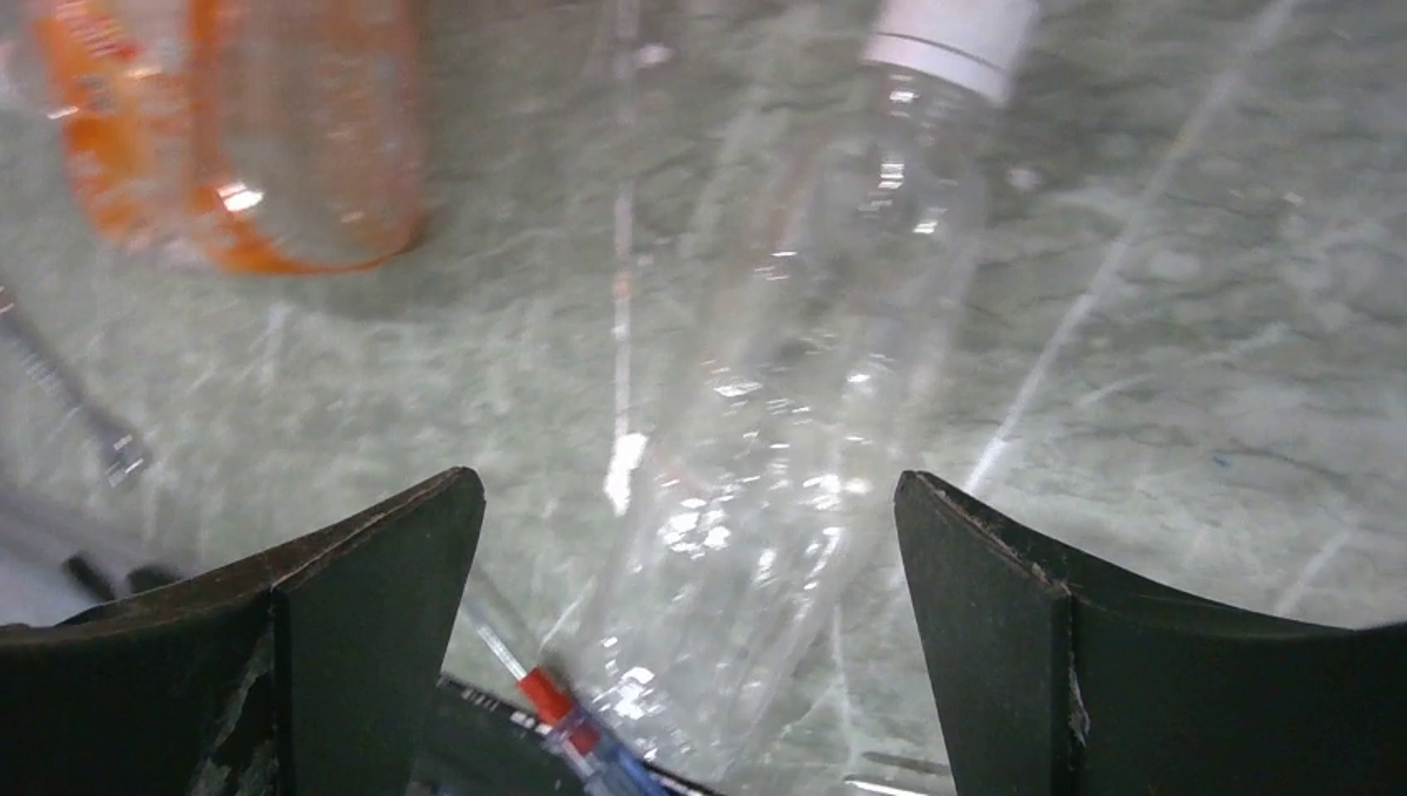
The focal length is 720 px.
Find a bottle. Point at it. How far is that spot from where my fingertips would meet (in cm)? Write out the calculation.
Where the fingertips would meet: pixel (688, 485), depth: about 14.9 cm
Bottle: pixel (759, 514), depth: about 23.2 cm
Ahead = object depth - fingertip depth = 23.2 - 14.9 = 8.3 cm
Right of the fingertips: about 1.9 cm
Down from the fingertips: about 2.0 cm
Total distance = sqrt(ahead^2 + right^2 + down^2) = sqrt(8.3^2 + 1.9^2 + 2.0^2) = 8.7 cm
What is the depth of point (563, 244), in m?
0.24
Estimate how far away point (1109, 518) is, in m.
0.19
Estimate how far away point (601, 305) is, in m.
0.24
